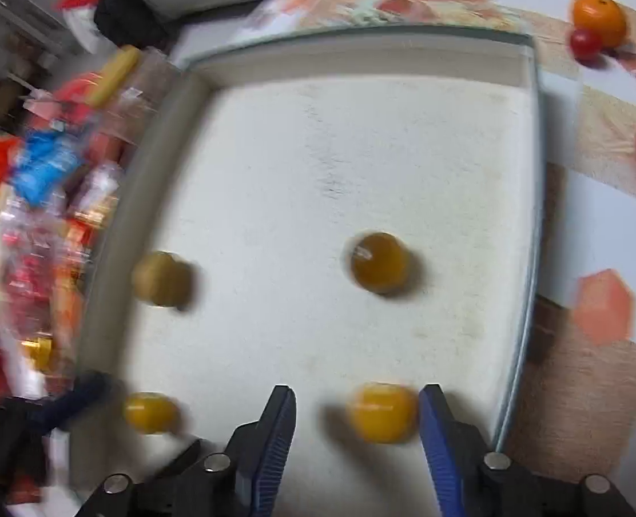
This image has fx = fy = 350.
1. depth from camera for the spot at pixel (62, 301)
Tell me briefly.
I'd estimate 14.6 inches.
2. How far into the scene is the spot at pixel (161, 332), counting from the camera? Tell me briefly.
7.0 inches or so.
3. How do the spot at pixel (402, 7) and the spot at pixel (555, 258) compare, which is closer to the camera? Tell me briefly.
The spot at pixel (555, 258) is nearer.
